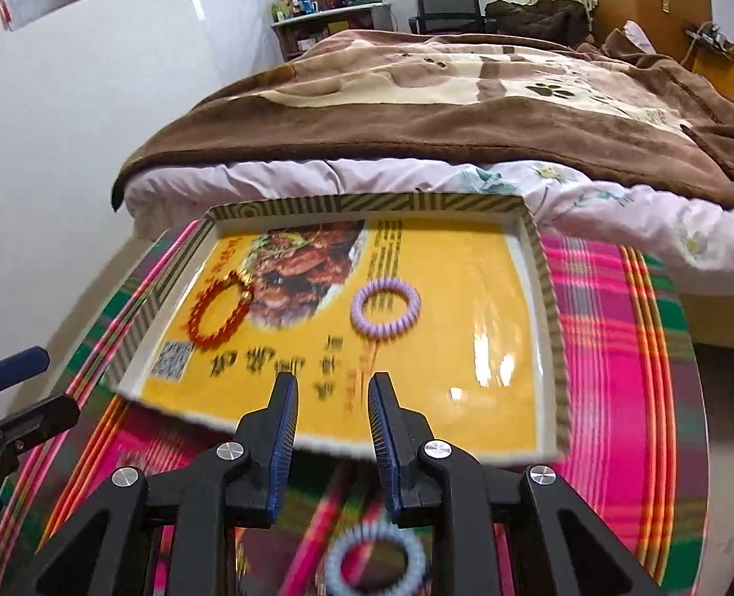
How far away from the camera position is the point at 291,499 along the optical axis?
18.3 cm

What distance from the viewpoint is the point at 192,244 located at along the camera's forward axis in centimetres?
32.6

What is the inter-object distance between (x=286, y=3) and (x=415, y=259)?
8.418 feet

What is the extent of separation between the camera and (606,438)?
0.17 m

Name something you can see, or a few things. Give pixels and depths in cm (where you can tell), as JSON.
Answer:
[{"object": "blue-grey spiral tie", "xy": [377, 569]}, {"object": "purple spiral hair tie", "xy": [385, 307]}, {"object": "red bead bracelet", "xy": [219, 316]}, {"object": "yellow printed tray", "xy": [552, 313], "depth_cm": 21.0}]

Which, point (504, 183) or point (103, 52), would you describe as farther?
point (103, 52)

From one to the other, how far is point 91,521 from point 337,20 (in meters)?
2.66

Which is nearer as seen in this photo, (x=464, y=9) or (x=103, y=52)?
(x=103, y=52)

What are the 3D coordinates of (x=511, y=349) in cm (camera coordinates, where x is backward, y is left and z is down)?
(-22.8, -10.1, 3.6)

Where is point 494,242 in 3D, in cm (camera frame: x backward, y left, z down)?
(-29.9, -11.6, -4.9)

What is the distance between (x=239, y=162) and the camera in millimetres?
588

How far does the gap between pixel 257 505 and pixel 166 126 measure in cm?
87.1

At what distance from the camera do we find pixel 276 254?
33.0 centimetres

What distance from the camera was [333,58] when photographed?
2.873ft

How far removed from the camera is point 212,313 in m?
0.29

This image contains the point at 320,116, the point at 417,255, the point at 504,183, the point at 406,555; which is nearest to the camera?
the point at 406,555

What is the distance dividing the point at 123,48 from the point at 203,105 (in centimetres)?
89.2

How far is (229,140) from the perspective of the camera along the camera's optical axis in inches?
24.50
